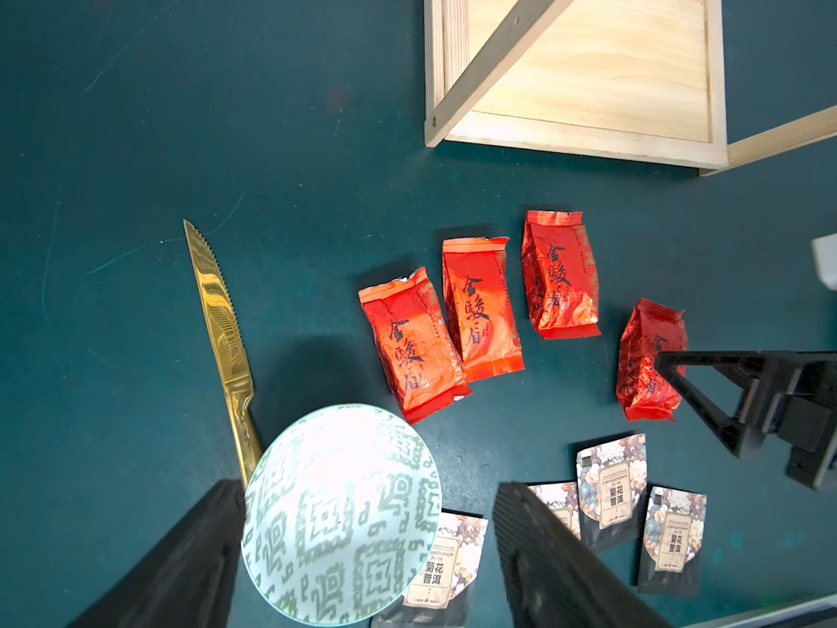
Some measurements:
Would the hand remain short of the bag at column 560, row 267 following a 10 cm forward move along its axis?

yes

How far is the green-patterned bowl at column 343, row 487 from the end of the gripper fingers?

I'd put it at 17.1 cm.

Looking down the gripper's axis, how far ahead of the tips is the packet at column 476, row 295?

Still 17.8 cm.

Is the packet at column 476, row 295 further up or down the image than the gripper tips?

The packet at column 476, row 295 is further up in the image.

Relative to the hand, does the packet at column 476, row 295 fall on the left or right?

It's right for the packet at column 476, row 295.

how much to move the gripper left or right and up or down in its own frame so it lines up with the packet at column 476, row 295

Aligning the claw with the packet at column 476, row 295 in the gripper's frame takes 8.0 cm to the right and 2.7 cm down.

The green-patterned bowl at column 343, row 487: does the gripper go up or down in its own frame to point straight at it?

In gripper coordinates, the vertical direction toward the green-patterned bowl at column 343, row 487 is down.

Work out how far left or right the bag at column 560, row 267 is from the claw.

Roughly 15.2 cm to the right for the bag at column 560, row 267.

